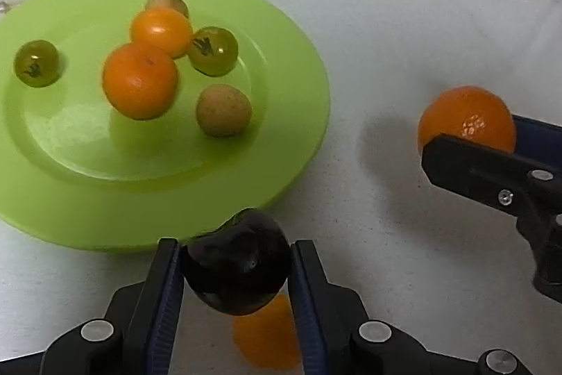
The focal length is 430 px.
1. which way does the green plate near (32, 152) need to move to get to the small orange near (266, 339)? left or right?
right
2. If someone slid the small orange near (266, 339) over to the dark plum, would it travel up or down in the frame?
up
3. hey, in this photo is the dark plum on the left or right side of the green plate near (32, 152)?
right
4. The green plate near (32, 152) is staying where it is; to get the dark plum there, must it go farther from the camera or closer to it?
farther
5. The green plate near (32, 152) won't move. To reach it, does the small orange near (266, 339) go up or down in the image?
up
